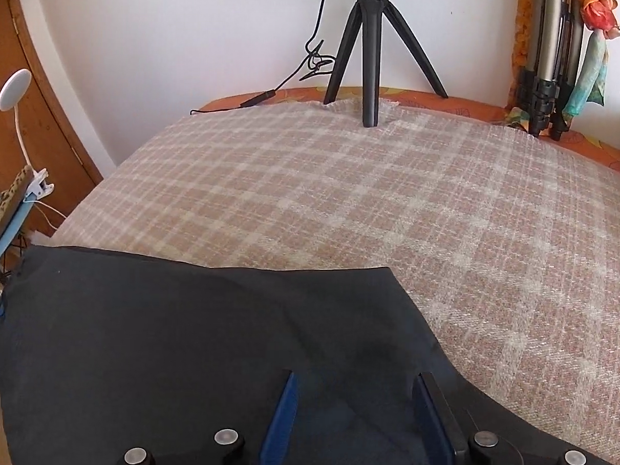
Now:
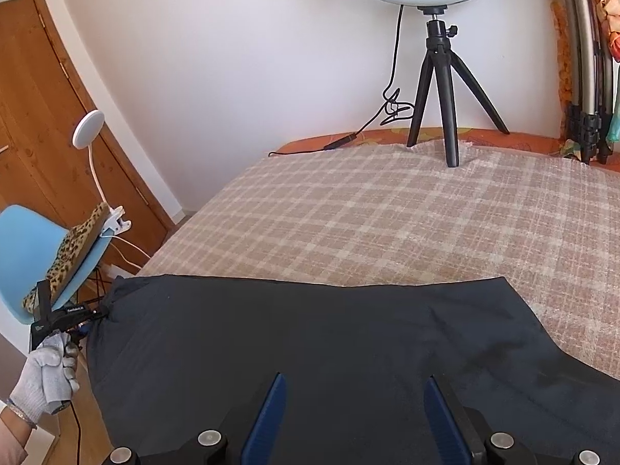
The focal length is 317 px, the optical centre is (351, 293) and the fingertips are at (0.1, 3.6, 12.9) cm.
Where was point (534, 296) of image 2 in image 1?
[437, 293]
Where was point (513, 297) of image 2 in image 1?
[399, 295]
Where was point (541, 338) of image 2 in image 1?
[435, 356]
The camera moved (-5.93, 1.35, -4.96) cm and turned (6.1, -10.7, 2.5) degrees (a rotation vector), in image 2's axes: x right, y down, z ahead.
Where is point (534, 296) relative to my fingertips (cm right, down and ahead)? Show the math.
Same point in image 1: (437, 293)
Lens distortion: too large to triangulate
Estimated depth: about 22.0 cm
Right of the camera: about 14.4 cm
Down from the camera: about 0.3 cm
Offset = (right, down, depth) - fingertips = (14.4, 0.3, 22.0) - (0.1, 3.6, 12.9) = (14.3, -3.3, 9.1) cm
Between the fingers? no
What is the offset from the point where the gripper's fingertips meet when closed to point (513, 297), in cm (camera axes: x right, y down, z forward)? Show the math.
Same point in image 1: (399, 295)
Lens distortion: too large to triangulate
Estimated depth: about 19.3 cm
Right of the camera: about 10.9 cm
Down from the camera: about 0.3 cm
Offset = (right, down, depth) - fingertips = (10.9, 0.3, 19.3) - (0.1, 3.6, 12.9) = (10.8, -3.3, 6.4) cm
Between the fingers? no
